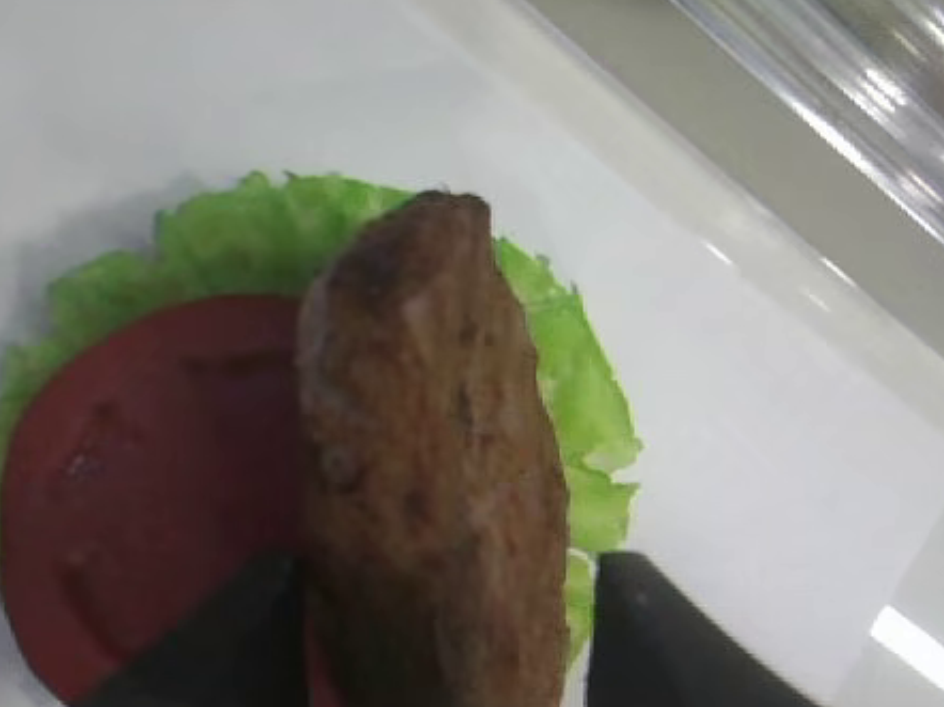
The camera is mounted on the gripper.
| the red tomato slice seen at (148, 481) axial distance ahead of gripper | 55 mm |
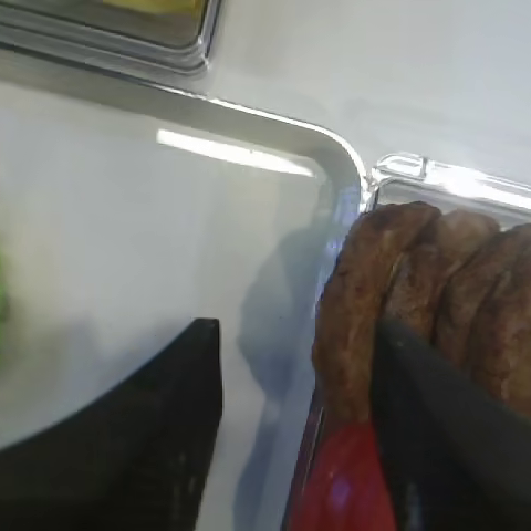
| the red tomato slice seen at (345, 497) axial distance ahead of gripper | 51 mm |
